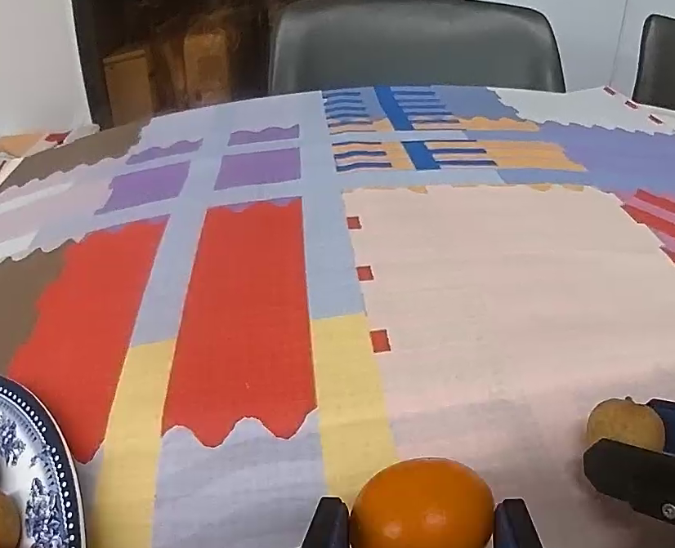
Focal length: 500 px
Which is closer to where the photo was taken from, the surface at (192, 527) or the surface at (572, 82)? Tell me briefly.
Pretty sure it's the surface at (192, 527).
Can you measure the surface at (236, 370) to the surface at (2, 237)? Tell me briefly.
They're about 0.279 m apart.
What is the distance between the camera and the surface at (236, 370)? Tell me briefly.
Approximately 0.201 m.
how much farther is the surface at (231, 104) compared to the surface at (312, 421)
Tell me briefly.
Looks like 0.345 m.
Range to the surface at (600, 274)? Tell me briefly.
About 0.244 m.
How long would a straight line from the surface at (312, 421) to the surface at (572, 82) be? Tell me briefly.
Around 1.142 m.
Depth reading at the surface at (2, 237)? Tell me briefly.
That's 0.339 m.
